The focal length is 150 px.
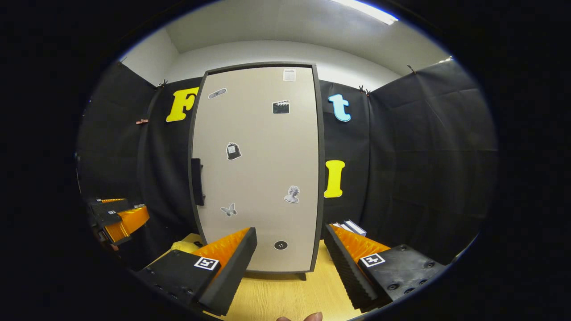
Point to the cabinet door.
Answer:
[256,169]

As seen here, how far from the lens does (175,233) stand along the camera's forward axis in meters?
0.722

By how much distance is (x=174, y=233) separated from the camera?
720 millimetres
